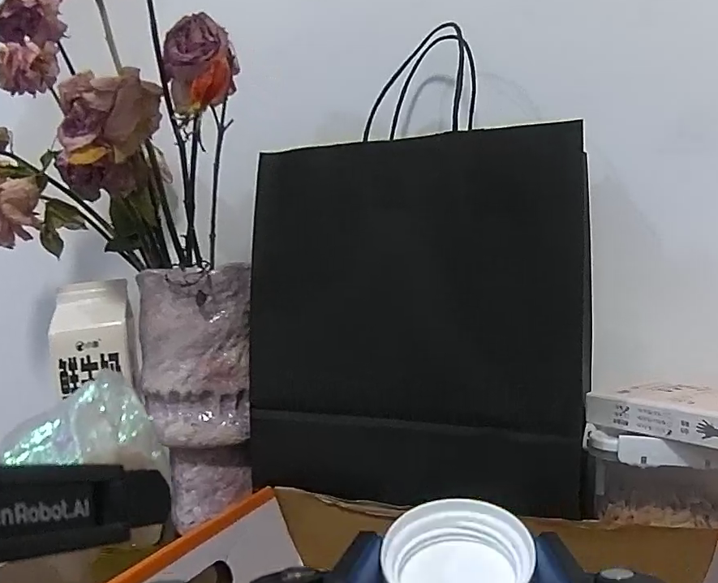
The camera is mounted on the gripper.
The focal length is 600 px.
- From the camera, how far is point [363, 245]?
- 42.2 cm
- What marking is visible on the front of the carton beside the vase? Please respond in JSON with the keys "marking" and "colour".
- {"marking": "large Chinese characters", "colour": "black"}
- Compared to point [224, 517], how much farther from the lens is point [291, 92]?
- 19.5 cm
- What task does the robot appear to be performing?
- Handling a round white cap
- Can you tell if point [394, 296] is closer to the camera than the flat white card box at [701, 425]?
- no
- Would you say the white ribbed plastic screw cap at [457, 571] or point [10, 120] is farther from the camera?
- point [10, 120]
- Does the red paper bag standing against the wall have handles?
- Yes, but the bag is black.
